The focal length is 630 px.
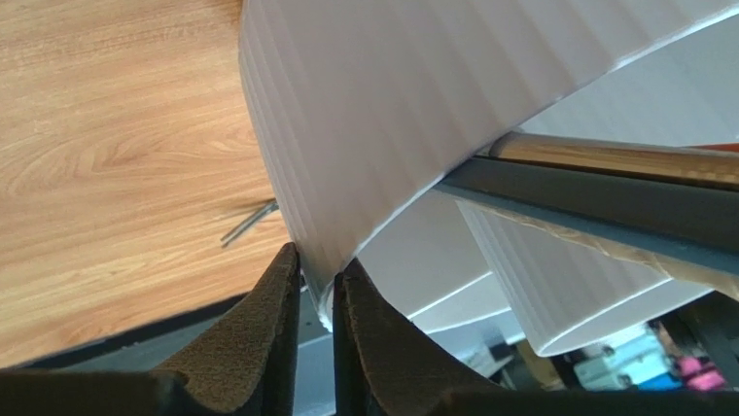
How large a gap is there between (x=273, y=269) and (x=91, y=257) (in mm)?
184

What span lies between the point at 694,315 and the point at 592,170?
1.373 ft

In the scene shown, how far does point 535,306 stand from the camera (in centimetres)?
20.7

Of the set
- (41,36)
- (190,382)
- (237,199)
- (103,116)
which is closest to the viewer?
(190,382)

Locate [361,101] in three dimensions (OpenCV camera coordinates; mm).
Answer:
(-2, -19, 113)

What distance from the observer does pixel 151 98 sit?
20.1 centimetres

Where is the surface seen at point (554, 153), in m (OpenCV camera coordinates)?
(0.027, -0.008, 0.094)

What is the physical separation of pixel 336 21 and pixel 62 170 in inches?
5.55

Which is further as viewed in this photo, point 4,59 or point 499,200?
point 4,59

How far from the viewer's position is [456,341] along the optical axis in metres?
0.79

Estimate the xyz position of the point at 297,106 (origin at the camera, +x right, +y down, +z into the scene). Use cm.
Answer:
(-1.5, -2.1, 12.6)

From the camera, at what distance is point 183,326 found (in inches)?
15.65

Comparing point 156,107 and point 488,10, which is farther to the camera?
point 156,107

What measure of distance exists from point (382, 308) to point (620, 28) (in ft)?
0.18

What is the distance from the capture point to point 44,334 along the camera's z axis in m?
0.33

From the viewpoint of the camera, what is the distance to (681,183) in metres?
0.08

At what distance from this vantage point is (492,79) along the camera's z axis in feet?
0.32

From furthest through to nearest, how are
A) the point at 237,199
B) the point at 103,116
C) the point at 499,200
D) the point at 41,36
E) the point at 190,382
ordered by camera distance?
the point at 237,199, the point at 103,116, the point at 41,36, the point at 499,200, the point at 190,382

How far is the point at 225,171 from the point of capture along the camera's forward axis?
258 mm

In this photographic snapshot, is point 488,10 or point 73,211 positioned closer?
point 488,10

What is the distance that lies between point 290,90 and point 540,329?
0.12 m

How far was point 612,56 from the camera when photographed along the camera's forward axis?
0.09 metres

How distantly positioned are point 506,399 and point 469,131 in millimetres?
70
